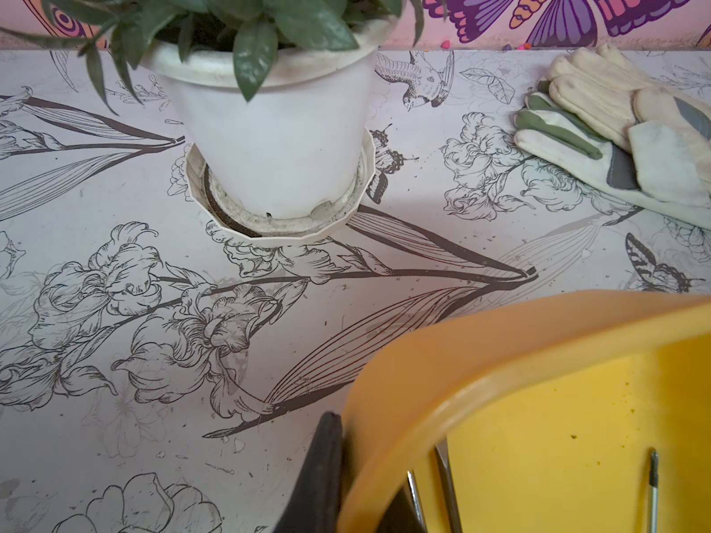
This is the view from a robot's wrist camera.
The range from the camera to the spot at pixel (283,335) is 9 inches.
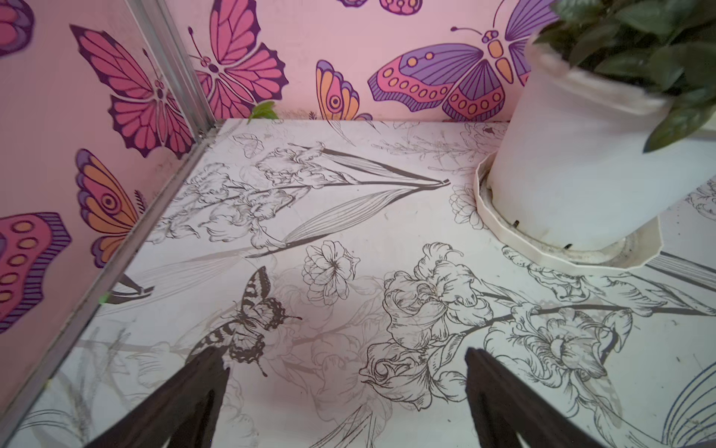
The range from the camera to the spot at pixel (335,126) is 16 inches.
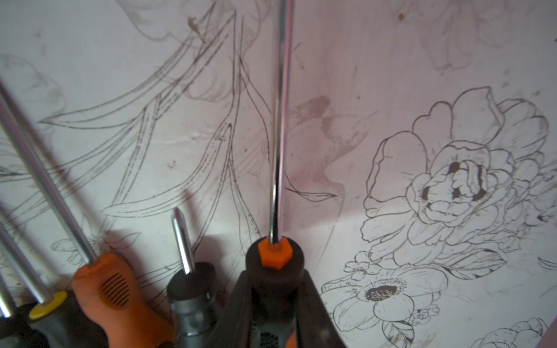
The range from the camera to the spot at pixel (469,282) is 6 inches.
